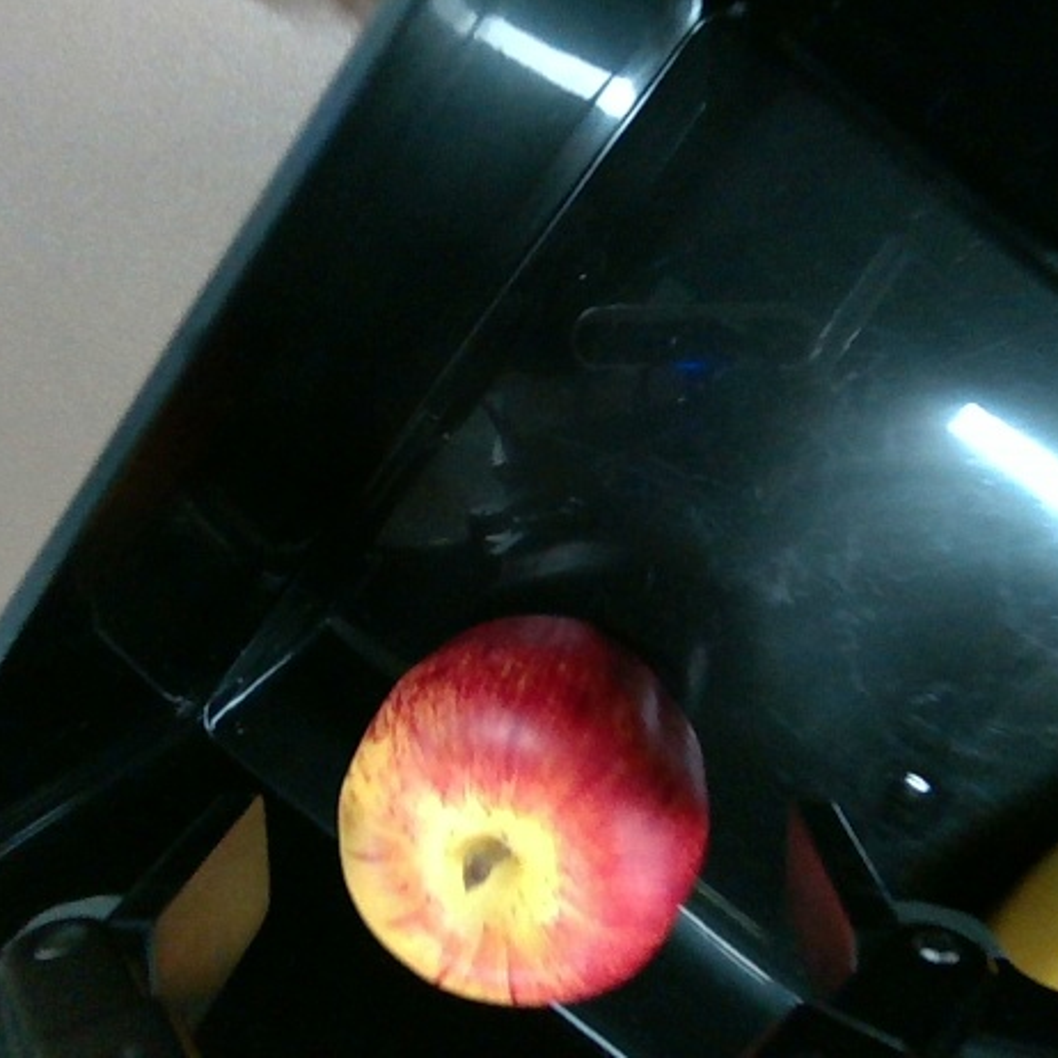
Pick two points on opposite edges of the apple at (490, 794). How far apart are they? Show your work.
Physical size ≈ 6.6 cm
Endpoints: (366, 730), (685, 896)
Size in pixels = sqrt((685 - 366)^2 + (896 - 730)^2) = 360 px
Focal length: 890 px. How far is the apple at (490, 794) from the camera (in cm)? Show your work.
Depth = focal length * physical size / size in pixels = 890 * 6.6 / 360 = 16.3 cm
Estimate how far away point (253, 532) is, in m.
0.181
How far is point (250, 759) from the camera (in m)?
0.238
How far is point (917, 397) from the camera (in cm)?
19.6
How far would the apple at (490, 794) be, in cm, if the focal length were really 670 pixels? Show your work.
Depth = focal length * physical size / size in pixels = 670 * 6.6 / 360 = 12.3 cm
